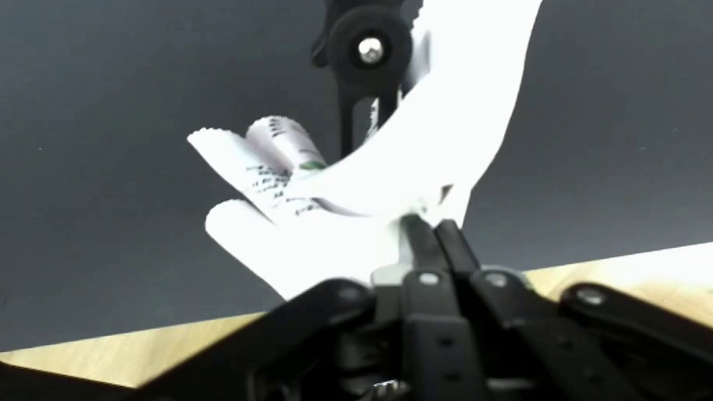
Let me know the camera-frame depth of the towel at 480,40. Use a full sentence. Measured from the camera, the towel at 480,40 is 160 mm away.
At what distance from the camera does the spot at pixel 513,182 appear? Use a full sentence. The scene depth at the spot at pixel 513,182 is 470 mm.
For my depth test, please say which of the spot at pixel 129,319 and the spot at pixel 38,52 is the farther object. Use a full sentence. Seen from the camera, of the spot at pixel 129,319 and the spot at pixel 38,52 the further one is the spot at pixel 129,319.
